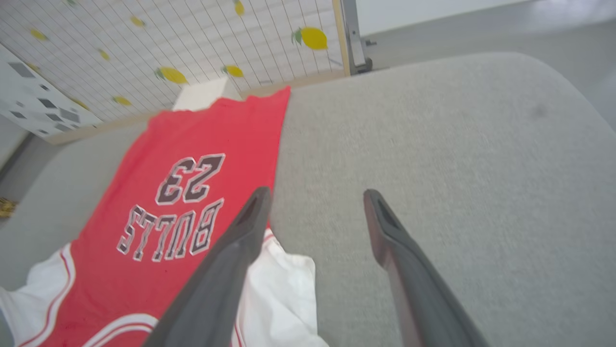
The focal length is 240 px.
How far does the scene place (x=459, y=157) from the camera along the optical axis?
0.274m

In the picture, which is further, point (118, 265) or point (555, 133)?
point (118, 265)

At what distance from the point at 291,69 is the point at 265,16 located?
208 mm

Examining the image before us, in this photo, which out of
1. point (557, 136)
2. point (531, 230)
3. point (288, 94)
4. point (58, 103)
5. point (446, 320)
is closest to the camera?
point (446, 320)

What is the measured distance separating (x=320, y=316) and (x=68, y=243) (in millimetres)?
427

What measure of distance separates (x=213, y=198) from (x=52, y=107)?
146.7 cm

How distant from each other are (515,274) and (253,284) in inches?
9.59

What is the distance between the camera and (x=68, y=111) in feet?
3.794

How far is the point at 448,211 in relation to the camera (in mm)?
245

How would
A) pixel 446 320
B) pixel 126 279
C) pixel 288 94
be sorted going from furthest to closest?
pixel 288 94
pixel 126 279
pixel 446 320

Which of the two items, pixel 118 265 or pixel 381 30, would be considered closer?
pixel 118 265

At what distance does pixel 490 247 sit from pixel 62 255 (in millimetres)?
566

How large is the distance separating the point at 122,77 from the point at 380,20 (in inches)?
43.42

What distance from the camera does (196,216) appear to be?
0.322m

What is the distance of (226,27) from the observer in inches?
31.64

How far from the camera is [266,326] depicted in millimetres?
223

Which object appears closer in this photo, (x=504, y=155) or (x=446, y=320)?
(x=446, y=320)

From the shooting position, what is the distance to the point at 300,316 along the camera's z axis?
0.222m

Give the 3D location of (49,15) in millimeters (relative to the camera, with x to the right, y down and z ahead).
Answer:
(-906, -547, 761)

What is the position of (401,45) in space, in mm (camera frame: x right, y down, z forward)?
(414, -560, 1042)

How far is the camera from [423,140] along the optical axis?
11.73 inches

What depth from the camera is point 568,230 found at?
0.213 meters

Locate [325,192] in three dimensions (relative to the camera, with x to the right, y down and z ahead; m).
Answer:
(0.021, 0.025, 0.291)
